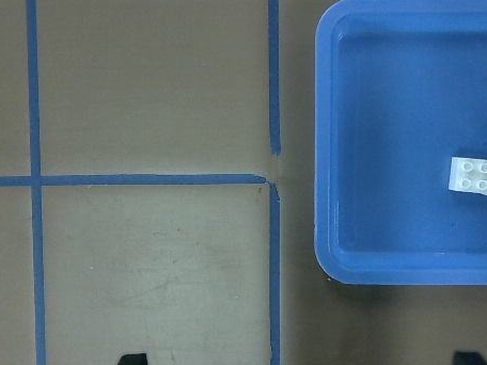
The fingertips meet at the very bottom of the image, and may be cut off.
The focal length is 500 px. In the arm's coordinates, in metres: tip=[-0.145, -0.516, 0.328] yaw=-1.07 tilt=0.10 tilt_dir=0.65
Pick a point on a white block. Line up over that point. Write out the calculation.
White block: at (486, 177)
Going straight down, the gripper lands at: (285, 234)
Gap right in the picture: about 0.190 m
Gap up in the picture: about 0.053 m
Picture right, in the arm's axes = (cos(yaw), sin(yaw)) = (cos(-1.07), sin(-1.07)) = (0.480, -0.877)
Picture up, in the arm's axes = (-sin(yaw), cos(yaw)) = (0.877, 0.480)
Move = gap right * picture right + gap up * picture up = 0.190 * (0.480, -0.877) + 0.053 * (0.877, 0.480) = (0.138, -0.141) m
Target = tip + move = (-0.145, -0.516) + (0.138, -0.141) = (-0.007, -0.657) m
Distance to move = sqrt(0.138^2 + (-0.141)^2) = 0.197 m
Lined up to begin with (within 0.02 m)? 0.197 >= 0.02, so no
